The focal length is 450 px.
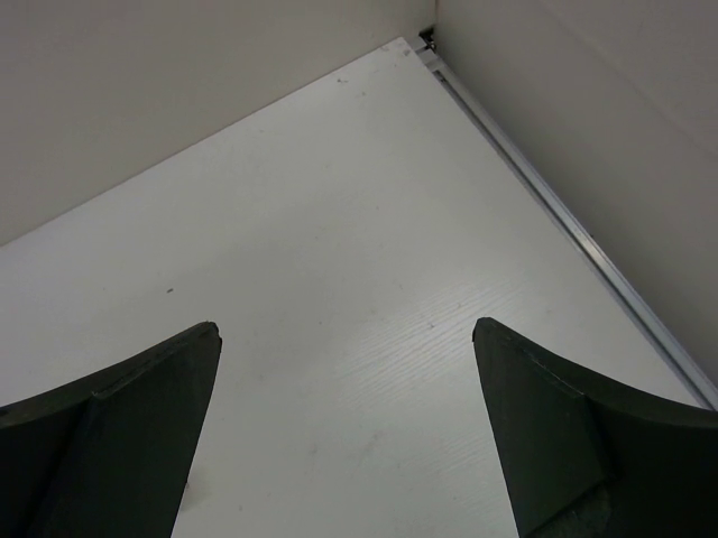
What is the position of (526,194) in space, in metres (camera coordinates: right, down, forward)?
(0.191, -0.090, 0.511)

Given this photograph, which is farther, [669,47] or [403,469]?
[403,469]

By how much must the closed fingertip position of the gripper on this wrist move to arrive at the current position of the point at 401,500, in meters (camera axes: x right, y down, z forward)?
(0.043, 0.199, 0.272)

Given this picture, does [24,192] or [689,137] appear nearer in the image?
[689,137]

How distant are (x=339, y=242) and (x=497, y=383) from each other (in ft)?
1.357

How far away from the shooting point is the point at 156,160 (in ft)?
2.004

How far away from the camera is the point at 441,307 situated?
481 mm

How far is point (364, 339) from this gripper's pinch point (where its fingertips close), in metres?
0.337

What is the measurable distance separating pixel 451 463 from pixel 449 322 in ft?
0.459

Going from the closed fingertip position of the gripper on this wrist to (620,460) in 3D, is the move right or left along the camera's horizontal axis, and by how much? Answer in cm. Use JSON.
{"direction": "right", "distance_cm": 4.4}

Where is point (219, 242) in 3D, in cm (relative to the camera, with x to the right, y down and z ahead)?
(-17.7, -3.7, 55.4)

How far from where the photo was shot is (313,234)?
1.763ft

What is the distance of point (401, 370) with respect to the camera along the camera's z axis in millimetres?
464

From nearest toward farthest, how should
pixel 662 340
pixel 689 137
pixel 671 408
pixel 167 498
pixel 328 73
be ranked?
pixel 671 408 < pixel 167 498 < pixel 689 137 < pixel 662 340 < pixel 328 73

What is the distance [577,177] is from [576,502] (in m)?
0.504

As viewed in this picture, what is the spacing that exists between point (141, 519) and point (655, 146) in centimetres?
45.4

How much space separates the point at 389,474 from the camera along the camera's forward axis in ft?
1.412

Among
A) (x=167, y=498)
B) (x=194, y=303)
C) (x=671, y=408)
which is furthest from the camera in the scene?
(x=194, y=303)

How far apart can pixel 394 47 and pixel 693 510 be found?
66.5 centimetres

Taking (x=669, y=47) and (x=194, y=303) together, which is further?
(x=194, y=303)

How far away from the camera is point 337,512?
0.425 meters

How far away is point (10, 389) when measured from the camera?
52.6 centimetres

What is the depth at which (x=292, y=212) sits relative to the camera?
0.553 meters

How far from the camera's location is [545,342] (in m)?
0.451

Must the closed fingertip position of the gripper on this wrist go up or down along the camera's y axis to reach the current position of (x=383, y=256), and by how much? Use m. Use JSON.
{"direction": "up", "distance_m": 0.038}

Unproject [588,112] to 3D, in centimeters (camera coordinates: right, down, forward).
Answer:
(22.9, -16.1, 44.4)

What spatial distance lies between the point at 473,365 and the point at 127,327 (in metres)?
0.406
